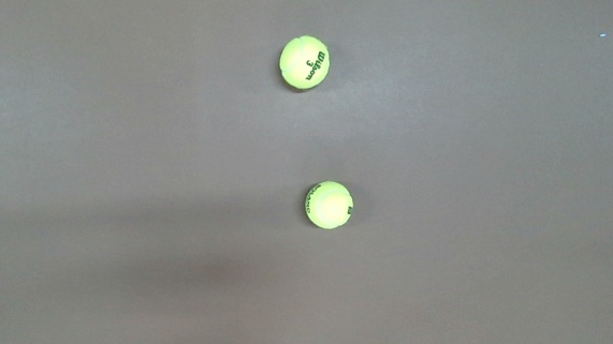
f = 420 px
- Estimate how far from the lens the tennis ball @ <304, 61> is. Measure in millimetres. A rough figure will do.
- Depth: 542 millimetres.
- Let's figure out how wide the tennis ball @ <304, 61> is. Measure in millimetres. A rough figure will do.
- 66 millimetres or so.
